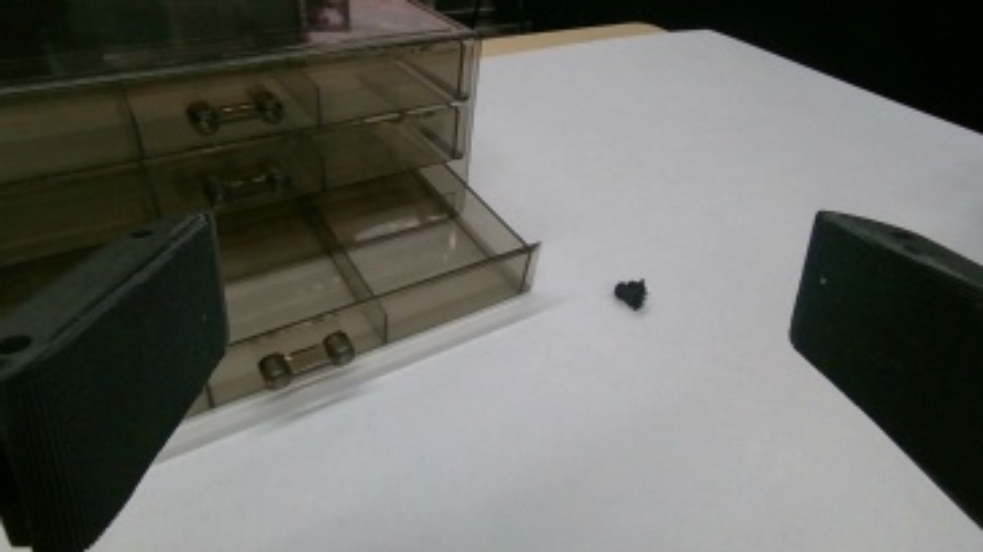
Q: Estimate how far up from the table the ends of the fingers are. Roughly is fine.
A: Approximately 12 cm.
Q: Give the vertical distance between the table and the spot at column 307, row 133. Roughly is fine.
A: Approximately 7 cm.
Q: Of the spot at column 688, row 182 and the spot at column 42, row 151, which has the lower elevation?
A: The spot at column 688, row 182.
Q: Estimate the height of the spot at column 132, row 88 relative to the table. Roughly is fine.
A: Approximately 10 cm.
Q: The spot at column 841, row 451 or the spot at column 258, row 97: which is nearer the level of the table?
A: The spot at column 841, row 451.
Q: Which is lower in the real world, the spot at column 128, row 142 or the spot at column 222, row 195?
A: The spot at column 222, row 195.
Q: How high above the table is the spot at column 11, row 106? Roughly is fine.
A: Approximately 10 cm.
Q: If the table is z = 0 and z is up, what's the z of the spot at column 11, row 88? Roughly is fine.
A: Approximately 10 cm.
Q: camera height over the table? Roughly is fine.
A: Approximately 19 cm.
